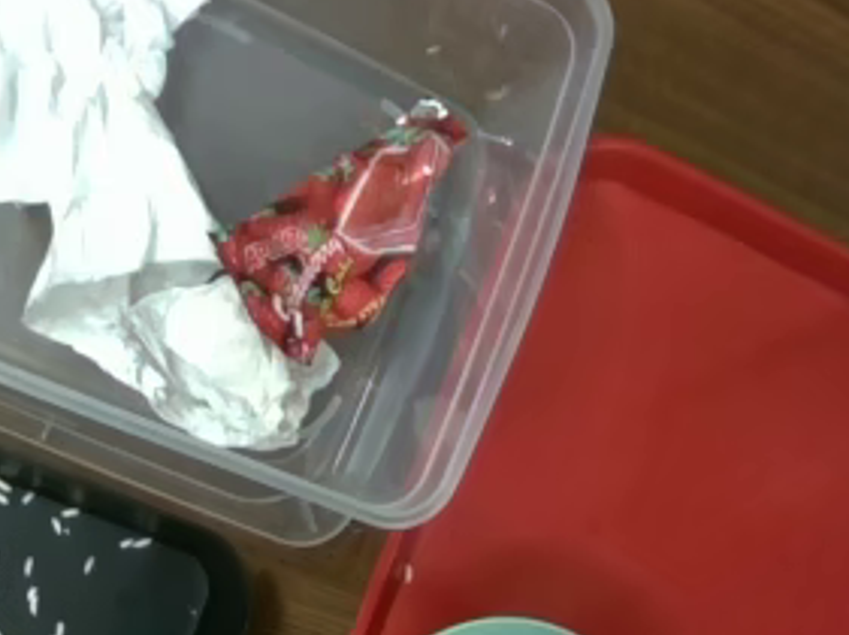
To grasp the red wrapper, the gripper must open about 4.9 cm.
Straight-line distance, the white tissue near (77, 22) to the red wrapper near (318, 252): 11.4 cm.
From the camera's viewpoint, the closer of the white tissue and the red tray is the white tissue.
